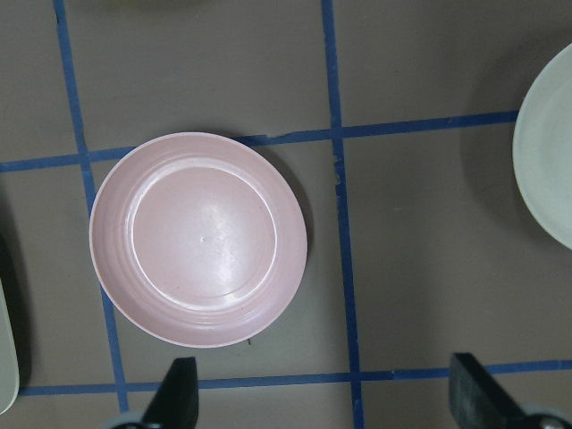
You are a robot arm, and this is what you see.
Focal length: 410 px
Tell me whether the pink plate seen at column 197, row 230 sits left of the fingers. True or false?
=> True
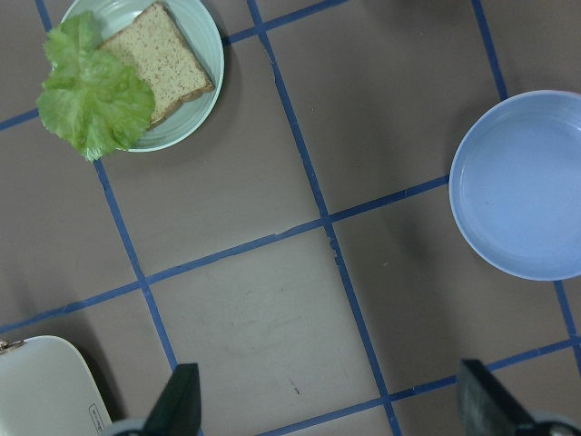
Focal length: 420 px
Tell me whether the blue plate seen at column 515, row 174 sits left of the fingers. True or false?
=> False
